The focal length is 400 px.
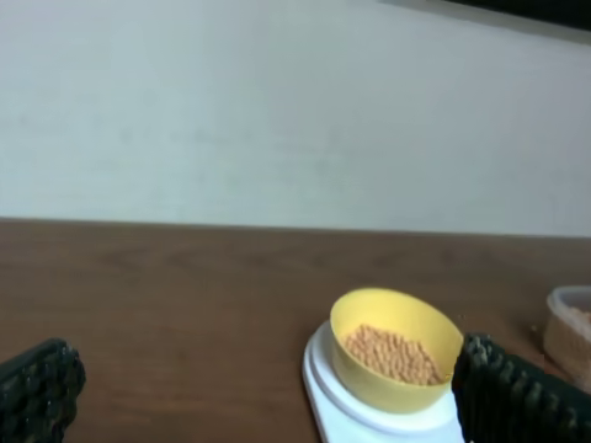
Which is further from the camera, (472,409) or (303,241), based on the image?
(303,241)

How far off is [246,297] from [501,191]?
0.567m

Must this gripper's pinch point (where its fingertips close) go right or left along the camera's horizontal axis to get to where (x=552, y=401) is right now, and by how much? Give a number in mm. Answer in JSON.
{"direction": "right", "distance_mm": 50}

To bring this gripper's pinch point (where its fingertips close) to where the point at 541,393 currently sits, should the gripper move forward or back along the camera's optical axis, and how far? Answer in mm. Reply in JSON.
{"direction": "back", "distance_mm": 22}

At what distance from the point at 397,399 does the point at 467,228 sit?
0.572 metres

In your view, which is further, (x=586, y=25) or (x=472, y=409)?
(x=586, y=25)

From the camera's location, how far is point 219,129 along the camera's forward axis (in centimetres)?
58.0

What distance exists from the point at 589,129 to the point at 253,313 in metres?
0.735

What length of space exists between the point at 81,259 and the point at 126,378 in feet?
0.679

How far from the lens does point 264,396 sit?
1.182 feet

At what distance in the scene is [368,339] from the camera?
0.393 meters

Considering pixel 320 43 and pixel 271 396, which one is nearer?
pixel 271 396

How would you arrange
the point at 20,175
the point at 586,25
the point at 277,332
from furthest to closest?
the point at 586,25, the point at 20,175, the point at 277,332

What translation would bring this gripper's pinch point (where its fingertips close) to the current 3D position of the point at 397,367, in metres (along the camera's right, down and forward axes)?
(0.098, 0.098, 0.272)

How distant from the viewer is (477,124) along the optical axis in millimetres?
703

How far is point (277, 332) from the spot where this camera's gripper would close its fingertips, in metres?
0.357

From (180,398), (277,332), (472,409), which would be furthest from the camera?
(277,332)

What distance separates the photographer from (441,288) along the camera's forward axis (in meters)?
0.591

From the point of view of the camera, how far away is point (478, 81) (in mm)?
665

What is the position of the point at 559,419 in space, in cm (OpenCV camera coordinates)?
(4.4, 3.3, 6.9)

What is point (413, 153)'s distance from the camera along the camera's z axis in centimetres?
69.1

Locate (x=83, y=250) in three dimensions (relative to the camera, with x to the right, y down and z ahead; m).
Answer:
(-0.278, 0.038, 0.506)

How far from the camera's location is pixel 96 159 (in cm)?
55.0

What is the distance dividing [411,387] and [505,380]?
236mm

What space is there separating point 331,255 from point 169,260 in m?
0.242

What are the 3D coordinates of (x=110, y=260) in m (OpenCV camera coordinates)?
(-0.238, 0.050, 0.498)

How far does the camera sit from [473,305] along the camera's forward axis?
563 mm
